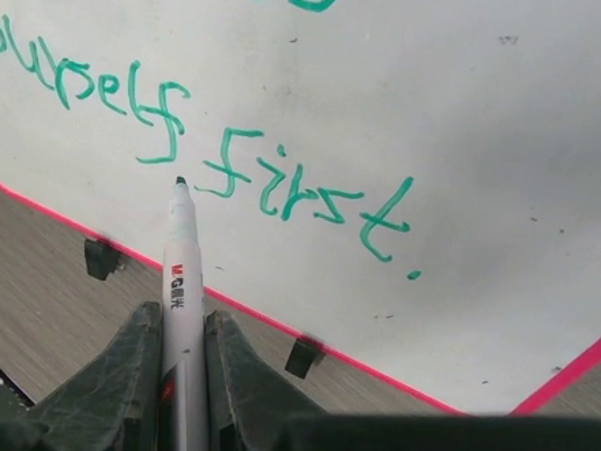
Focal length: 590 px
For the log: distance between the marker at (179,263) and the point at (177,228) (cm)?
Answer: Roughly 1.8cm in a straight line.
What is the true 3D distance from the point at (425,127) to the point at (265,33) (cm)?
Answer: approx 5.6cm
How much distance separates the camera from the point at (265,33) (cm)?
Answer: The depth is 18.3cm.
